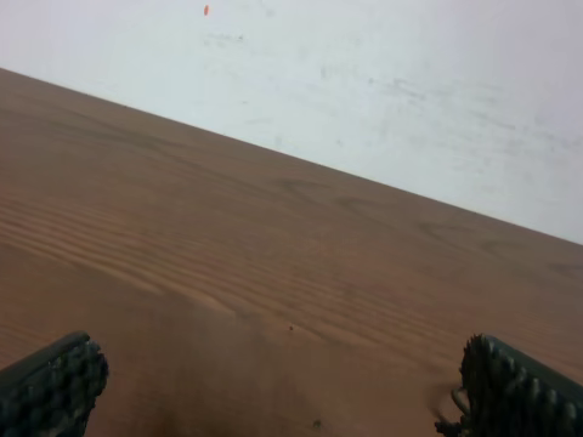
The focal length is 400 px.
From the viewpoint of this shot, is pixel (301, 49) under 30 centimeters away? (yes/no)
No.
Determine the additional camera distance of pixel (550, 238) over pixel (160, 403). A rough figure will do.
Approximately 37 centimeters.
What's the as-the-crow-flies distance from pixel (440, 316) to pixel (160, 403)? A rough figure will do.
Approximately 27 centimeters.
nearer the camera? pixel (440, 316) or pixel (271, 75)
Pixel (440, 316).
Along the viewing direction, how far away is pixel (521, 128)? A rough figure will do.
Approximately 56 centimeters.
Say the depth of pixel (518, 262). A rough figure will do.
Approximately 52 centimeters.
Distance of pixel (521, 128) relative to pixel (271, 75)? A rough figure will do.
Approximately 36 centimeters.
